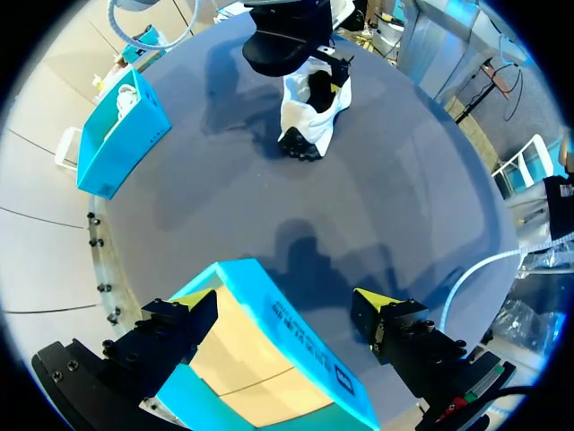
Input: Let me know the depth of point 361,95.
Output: 359 millimeters.
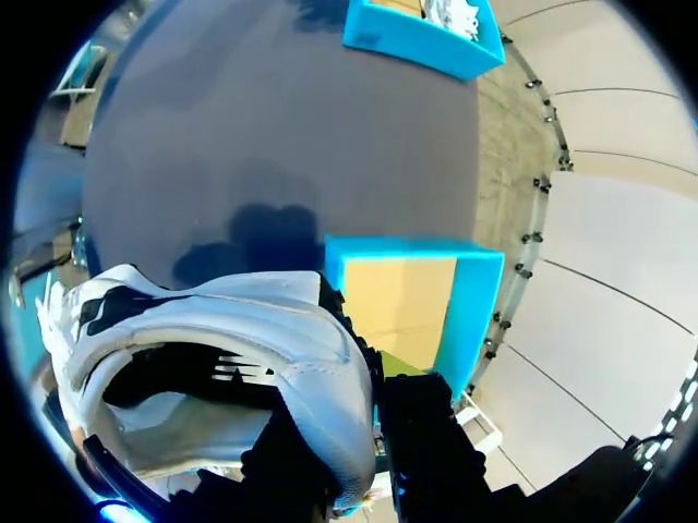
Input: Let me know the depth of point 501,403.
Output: 1559 millimeters.
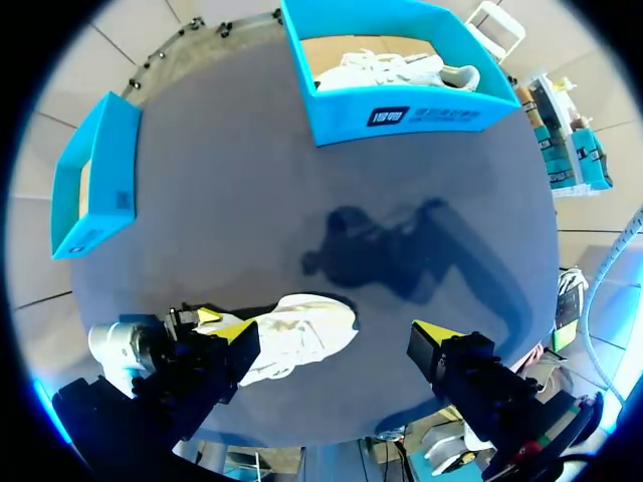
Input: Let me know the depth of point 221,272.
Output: 319 millimeters.
